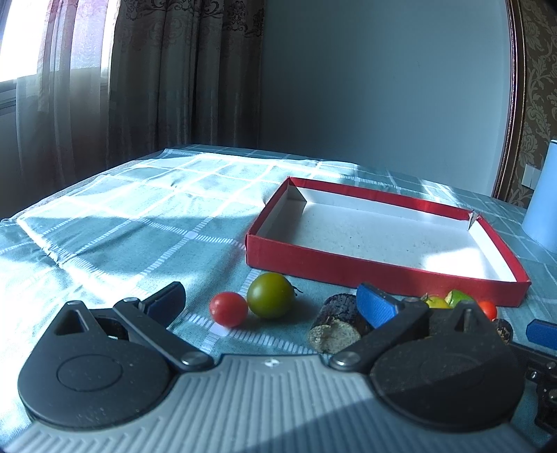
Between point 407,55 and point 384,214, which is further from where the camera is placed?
point 407,55

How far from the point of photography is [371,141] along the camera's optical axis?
1.11 metres

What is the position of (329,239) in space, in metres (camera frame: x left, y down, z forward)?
(-0.066, 0.021, 0.291)

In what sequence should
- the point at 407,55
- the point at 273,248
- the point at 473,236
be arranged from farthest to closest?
the point at 407,55
the point at 473,236
the point at 273,248

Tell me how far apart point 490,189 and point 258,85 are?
4.108 feet

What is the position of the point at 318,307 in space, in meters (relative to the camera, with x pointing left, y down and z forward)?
(-0.038, 0.070, 0.200)

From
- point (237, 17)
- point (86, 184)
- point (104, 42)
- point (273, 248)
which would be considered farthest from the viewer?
point (237, 17)

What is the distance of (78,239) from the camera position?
0.24 m

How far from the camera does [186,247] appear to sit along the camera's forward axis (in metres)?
0.26

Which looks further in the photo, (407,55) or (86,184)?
(407,55)

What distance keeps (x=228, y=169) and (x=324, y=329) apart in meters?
0.42

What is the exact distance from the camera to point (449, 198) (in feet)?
1.60

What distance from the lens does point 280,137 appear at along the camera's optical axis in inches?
52.49

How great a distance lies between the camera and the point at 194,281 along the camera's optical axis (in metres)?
0.21

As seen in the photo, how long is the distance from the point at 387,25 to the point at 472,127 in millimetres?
597

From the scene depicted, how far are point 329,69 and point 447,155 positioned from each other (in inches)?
26.91

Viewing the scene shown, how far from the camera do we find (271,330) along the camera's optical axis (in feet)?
0.56

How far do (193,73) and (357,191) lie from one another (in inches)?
34.64

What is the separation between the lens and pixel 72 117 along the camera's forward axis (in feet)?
1.98

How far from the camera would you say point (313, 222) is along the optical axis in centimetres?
32.8

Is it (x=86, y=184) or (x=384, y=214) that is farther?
(x=86, y=184)

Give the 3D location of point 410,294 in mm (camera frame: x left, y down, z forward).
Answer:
(-125, 67, 204)

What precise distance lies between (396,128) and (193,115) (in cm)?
89.1
